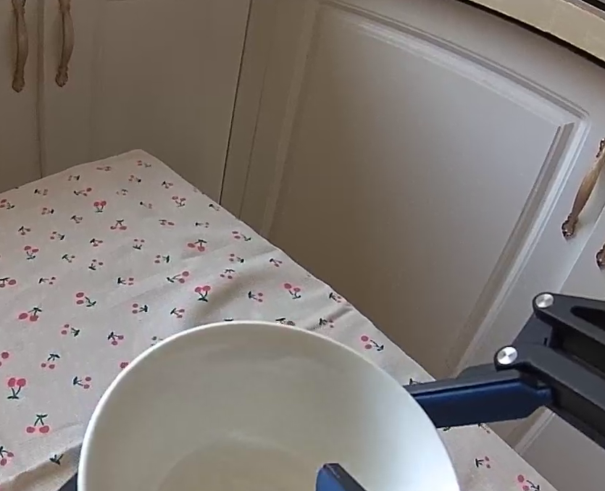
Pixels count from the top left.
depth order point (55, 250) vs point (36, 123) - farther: Point (36, 123)
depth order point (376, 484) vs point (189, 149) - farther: Point (189, 149)
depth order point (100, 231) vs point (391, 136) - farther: Point (391, 136)
